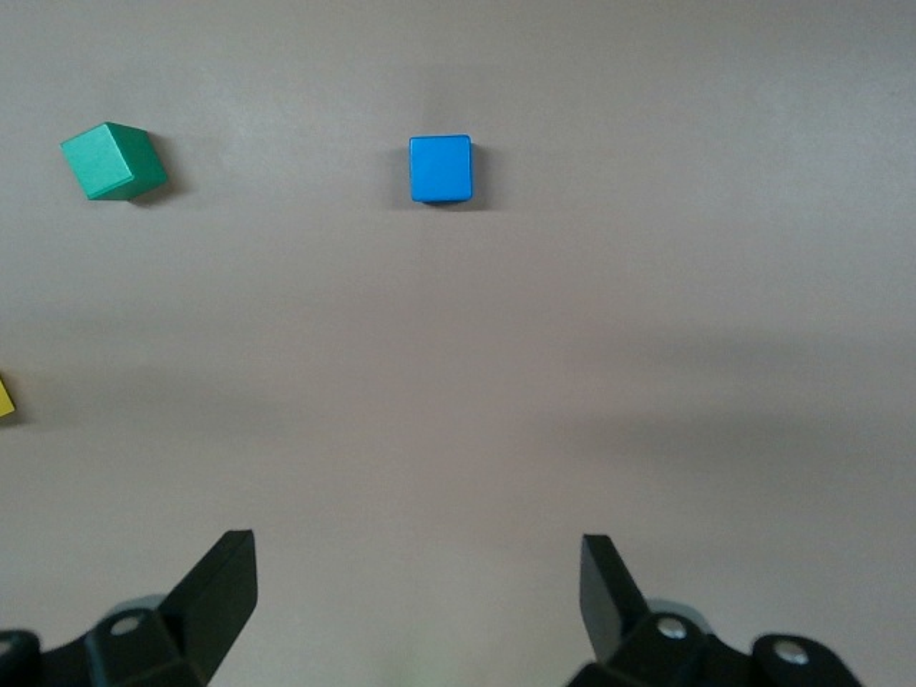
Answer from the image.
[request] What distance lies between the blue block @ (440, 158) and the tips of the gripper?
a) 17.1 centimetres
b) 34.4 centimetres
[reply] b)
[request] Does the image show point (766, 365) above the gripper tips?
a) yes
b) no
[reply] a)
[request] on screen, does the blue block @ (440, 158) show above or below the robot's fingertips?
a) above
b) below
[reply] a)
